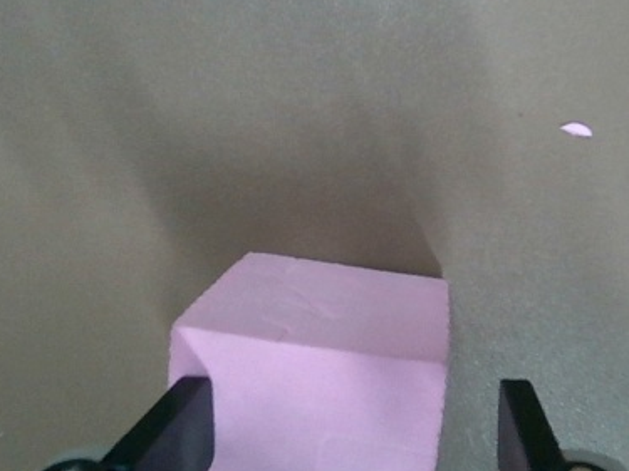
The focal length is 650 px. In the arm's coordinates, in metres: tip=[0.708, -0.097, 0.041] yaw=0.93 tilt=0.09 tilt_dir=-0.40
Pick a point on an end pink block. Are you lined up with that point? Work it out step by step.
End pink block: pixel (321, 356)
Spot straight below the gripper: (355, 425)
Gap right in the picture: about -0.006 m
Gap up in the picture: about 0.027 m
Picture right, in the arm's axes = (cos(yaw), sin(yaw)) = (cos(0.93), sin(0.93)) = (0.598, 0.802)
Picture up, in the arm's axes = (-sin(yaw), cos(yaw)) = (-0.802, 0.598)
Move = gap right * picture right + gap up * picture up = -0.006 * (0.598, 0.802) + 0.027 * (-0.802, 0.598) = (-0.025, 0.011) m
Goal = tip + move = (0.708, -0.097) + (-0.025, 0.011) = (0.683, -0.086) m
Length of the move = sqrt((-0.025)^2 + 0.011^2) = 0.027 m
Lined up (within 0.02 m)? 0.027 >= 0.02, so no
